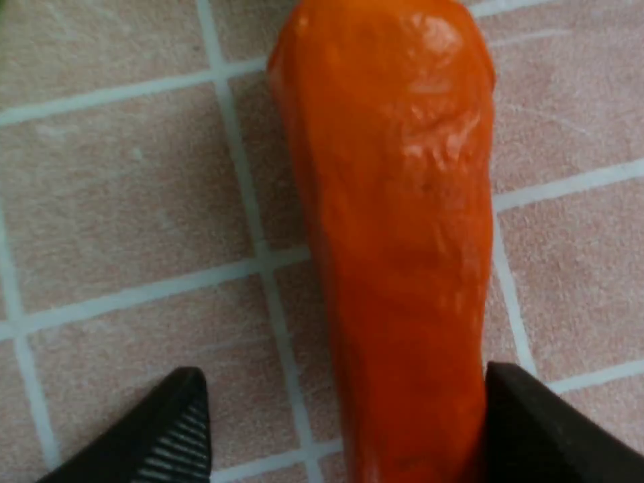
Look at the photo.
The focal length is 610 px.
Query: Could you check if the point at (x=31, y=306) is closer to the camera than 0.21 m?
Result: Yes.
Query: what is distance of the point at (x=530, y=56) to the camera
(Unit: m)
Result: 0.128
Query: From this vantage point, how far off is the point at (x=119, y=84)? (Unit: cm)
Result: 12.1
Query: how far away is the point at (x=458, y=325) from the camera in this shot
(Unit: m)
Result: 0.092
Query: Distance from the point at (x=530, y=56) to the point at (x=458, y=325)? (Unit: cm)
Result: 6.6
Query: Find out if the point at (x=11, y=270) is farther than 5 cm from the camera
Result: Yes.
